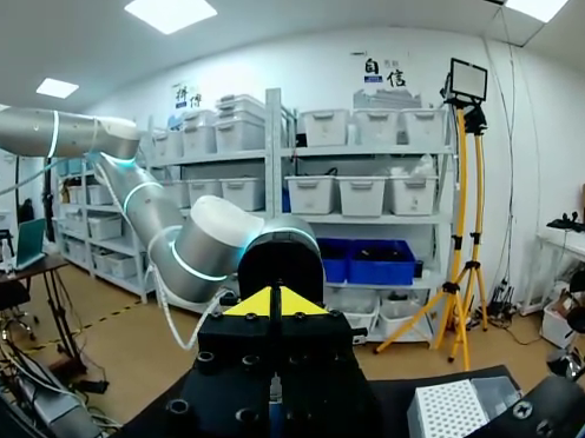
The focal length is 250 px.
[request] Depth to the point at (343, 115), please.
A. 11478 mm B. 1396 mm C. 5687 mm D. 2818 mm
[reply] B
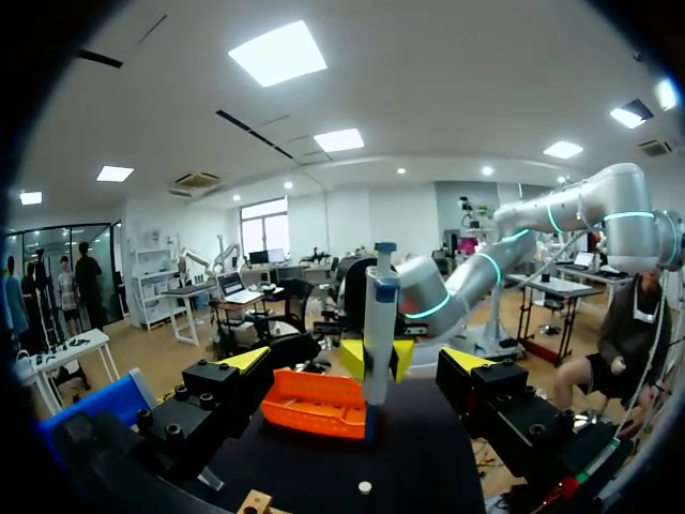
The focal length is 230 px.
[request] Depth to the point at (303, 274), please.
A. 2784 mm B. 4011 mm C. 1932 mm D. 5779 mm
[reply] B
